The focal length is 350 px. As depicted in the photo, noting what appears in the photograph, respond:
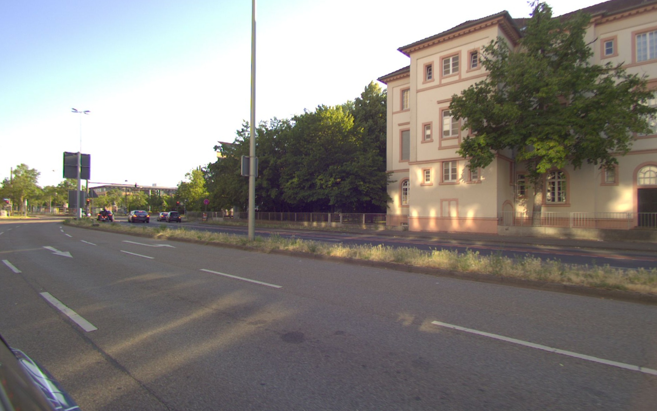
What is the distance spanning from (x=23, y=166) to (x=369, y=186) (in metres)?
79.9

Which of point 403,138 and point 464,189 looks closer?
point 464,189

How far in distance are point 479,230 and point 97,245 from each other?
67.3 feet

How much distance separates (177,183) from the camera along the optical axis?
6588 cm

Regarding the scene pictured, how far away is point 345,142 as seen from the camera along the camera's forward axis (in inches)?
1220

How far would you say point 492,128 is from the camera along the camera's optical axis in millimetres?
19874

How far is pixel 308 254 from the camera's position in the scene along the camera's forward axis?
33.7 feet

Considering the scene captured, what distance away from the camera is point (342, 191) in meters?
29.1

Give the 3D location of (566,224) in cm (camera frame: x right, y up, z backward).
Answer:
(1472, -116, -2201)

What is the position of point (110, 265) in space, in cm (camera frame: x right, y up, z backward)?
(-592, -157, -938)

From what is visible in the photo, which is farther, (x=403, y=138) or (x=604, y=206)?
(x=403, y=138)

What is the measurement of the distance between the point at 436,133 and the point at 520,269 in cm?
1793

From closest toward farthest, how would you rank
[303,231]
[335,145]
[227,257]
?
[227,257] → [303,231] → [335,145]

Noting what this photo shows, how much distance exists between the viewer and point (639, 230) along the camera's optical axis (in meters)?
16.9

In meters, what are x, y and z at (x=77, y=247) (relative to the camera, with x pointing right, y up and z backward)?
(-10.44, -1.69, -14.28)

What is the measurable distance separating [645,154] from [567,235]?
6747mm

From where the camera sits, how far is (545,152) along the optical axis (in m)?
17.6

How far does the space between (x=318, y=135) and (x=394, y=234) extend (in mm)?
13061

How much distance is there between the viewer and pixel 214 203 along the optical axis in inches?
2040

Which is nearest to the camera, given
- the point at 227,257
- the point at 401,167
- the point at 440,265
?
the point at 440,265

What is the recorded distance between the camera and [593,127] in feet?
52.6

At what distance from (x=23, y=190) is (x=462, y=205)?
85.2 m

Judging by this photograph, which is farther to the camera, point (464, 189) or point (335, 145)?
point (335, 145)
